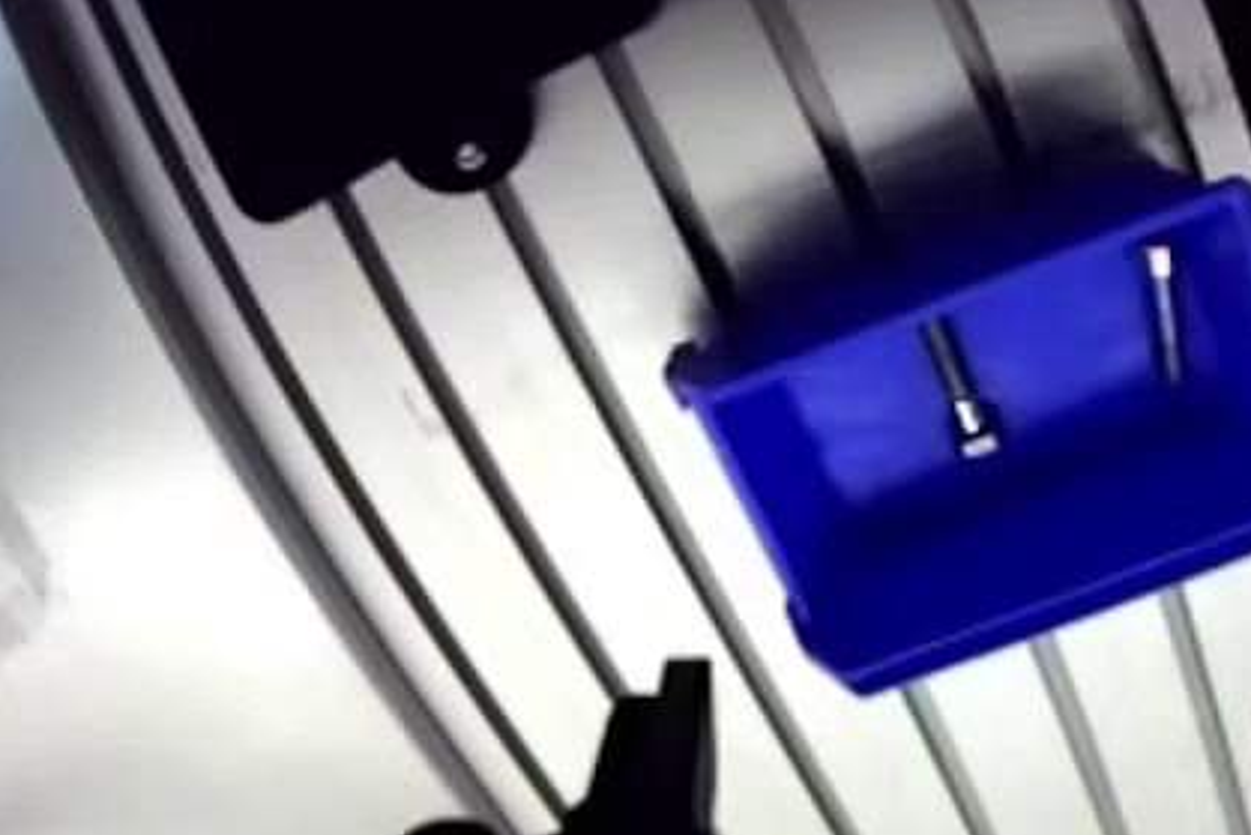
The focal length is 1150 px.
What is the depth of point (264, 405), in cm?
37.3
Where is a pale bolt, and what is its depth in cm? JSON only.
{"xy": [1162, 291], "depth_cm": 33.3}
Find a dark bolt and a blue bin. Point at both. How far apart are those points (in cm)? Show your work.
Dark bolt: at (959, 387), depth ≈ 35.1 cm
Blue bin: at (1087, 543), depth ≈ 33.4 cm
Difference in the image plane ≈ 6.0 cm
Depth difference = 35.1 − 33.4 = 1.7 cm
Distance = √(difference in the image plane² + depth difference²) = √(6.0² + 1.7²) = 6.2 cm
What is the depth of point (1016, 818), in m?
0.439
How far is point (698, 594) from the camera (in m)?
0.402
